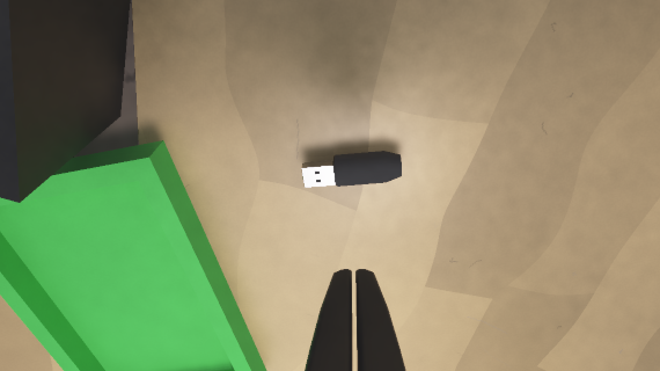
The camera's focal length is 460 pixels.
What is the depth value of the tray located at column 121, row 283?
208mm.

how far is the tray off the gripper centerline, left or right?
105mm left.

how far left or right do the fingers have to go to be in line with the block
74mm left.

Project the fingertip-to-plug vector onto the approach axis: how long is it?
50mm.

